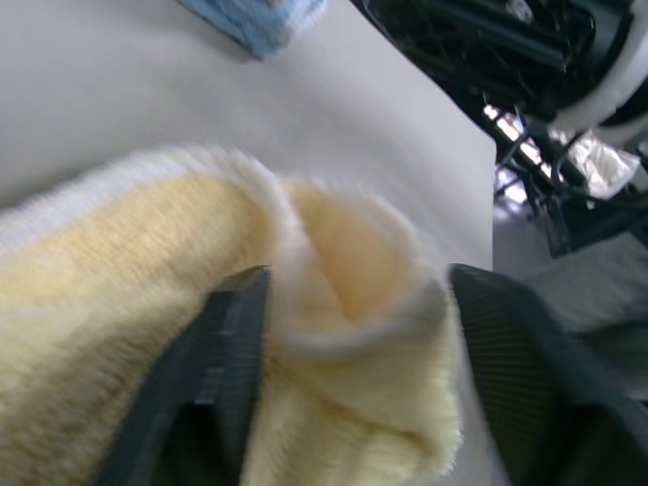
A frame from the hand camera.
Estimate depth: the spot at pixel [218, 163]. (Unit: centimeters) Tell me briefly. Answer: The z-distance from the camera to the spot at pixel [218, 163] is 11.6 cm.
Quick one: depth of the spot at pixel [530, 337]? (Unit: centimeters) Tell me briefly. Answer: The spot at pixel [530, 337] appears at a camera distance of 6.7 cm.
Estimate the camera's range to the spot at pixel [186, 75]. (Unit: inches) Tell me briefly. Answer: The spot at pixel [186, 75] lies at roughly 8.5 in from the camera.
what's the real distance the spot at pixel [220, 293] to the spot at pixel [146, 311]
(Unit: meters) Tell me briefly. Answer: The spot at pixel [220, 293] and the spot at pixel [146, 311] are 0.029 m apart.
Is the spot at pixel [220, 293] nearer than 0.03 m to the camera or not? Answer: No
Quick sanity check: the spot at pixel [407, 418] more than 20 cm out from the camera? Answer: No
